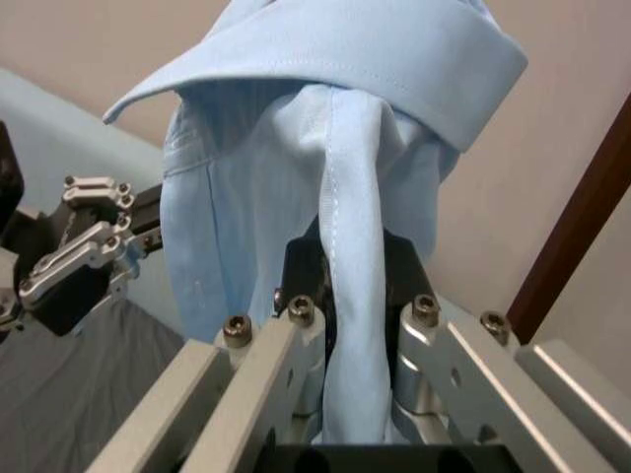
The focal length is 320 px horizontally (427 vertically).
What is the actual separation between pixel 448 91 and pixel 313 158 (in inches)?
2.31

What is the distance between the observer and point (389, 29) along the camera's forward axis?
0.122 m

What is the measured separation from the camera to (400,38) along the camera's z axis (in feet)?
0.400

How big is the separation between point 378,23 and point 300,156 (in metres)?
0.048

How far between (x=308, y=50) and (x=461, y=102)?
64mm

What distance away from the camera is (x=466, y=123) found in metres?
0.134

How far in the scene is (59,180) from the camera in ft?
3.162

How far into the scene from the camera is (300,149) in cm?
12.3

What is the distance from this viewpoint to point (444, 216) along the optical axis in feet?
2.229

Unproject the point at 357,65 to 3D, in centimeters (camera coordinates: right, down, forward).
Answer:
(1.7, -4.8, 12.1)

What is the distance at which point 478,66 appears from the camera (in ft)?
0.423

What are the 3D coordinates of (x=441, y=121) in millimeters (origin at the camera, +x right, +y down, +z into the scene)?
(52, -35, 130)

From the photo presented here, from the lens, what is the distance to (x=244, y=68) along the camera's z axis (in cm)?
12.9

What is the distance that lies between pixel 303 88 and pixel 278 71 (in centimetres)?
1.1

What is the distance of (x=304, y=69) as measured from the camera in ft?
0.406

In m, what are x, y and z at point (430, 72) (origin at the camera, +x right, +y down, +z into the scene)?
(0.045, -0.048, 0.124)
